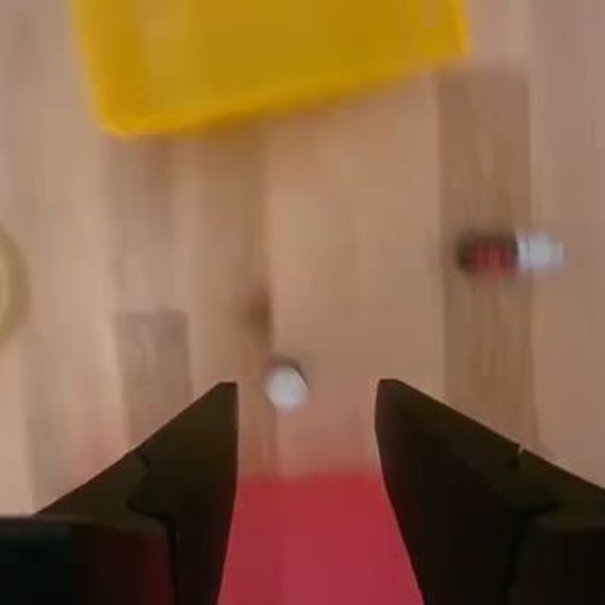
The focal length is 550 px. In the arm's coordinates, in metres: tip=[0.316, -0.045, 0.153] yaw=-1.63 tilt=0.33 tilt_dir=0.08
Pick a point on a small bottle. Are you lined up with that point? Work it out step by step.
Small bottle: at (501, 252)
Where the gripper would land: (301, 336)
Offset right in the picture ~ 0.100 m
Offset up in the picture ~ 0.043 m
Picture right, in the arm's axes = (cos(yaw), sin(yaw)) = (cos(-1.63), sin(-1.63)) = (-0.059, -0.998)
Picture up, in the arm's axes = (-sin(yaw), cos(yaw)) = (0.998, -0.059)
Move = offset right * picture right + offset up * picture up = 0.100 * (-0.059, -0.998) + 0.043 * (0.998, -0.059) = (0.037, -0.102) m
Target = tip + move = (0.316, -0.045) + (0.037, -0.102) = (0.353, -0.147) m
Distance to move = sqrt(0.037**2 + (-0.102)**2) = 0.109 m
Lined up (within 0.02 m)? 0.109 >= 0.02, so no
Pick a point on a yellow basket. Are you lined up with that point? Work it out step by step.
Yellow basket: at (195, 61)
Where the gripper would land: (301, 336)
Offset right in the picture ~ -0.052 m
Offset up in the picture ~ 0.139 m
Picture right, in the arm's axes = (cos(yaw), sin(yaw)) = (cos(-1.63), sin(-1.63)) = (-0.059, -0.998)
Picture up, in the arm's axes = (-sin(yaw), cos(yaw)) = (0.998, -0.059)
Move = offset right * picture right + offset up * picture up = -0.052 * (-0.059, -0.998) + 0.139 * (0.998, -0.059) = (0.142, 0.044) m
Target = tip + move = (0.316, -0.045) + (0.142, 0.044) = (0.458, -0.001) m
Distance to move = sqrt(0.142**2 + 0.044**2) = 0.149 m
Lined up (within 0.02 m)? 0.149 >= 0.02, so no
